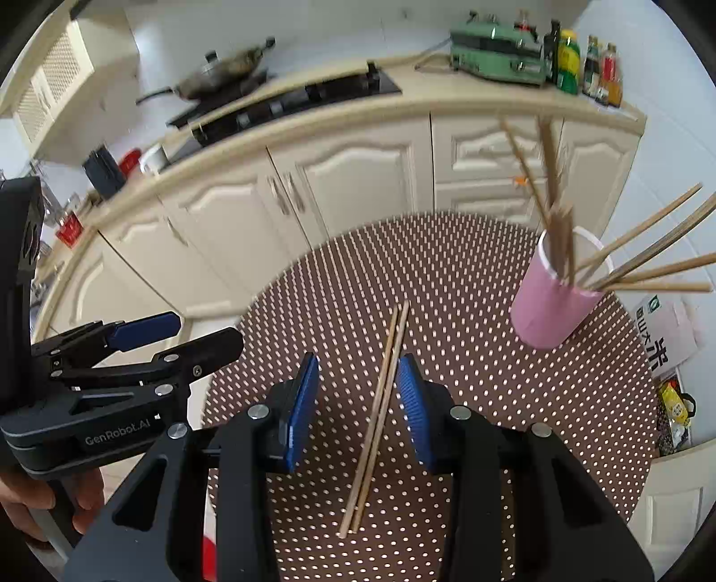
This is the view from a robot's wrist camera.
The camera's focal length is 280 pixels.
<question>Distance of the point at (x=464, y=144) from the lens? Reply in plain English.</question>
<answer>It's 59.1 centimetres away.</answer>
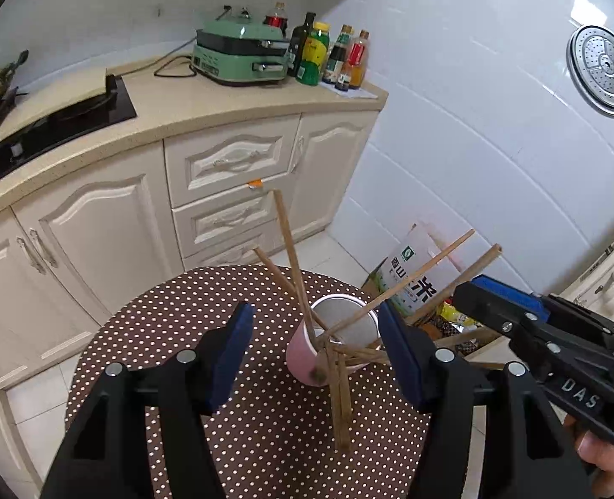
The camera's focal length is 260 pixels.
<question>Distance of the point at (x=103, y=348) from the lens? Reply in plain English.</question>
<answer>It's 24.8 centimetres away.</answer>
